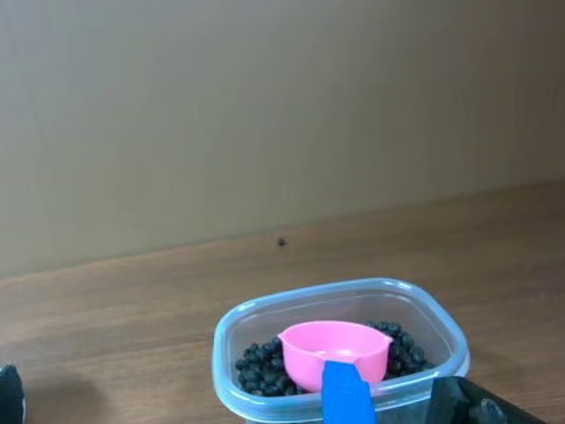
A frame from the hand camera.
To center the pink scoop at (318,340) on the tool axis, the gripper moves 0.062 m to the right and 0.128 m down.
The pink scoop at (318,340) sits 0.233 m from the gripper's fingertips.
